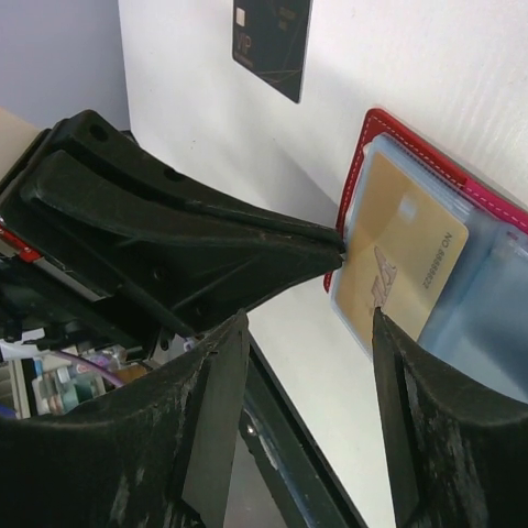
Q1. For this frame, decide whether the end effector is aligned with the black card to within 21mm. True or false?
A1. false

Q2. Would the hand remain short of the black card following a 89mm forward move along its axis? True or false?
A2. true

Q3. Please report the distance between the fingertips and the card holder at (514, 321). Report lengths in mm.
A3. 67mm away.

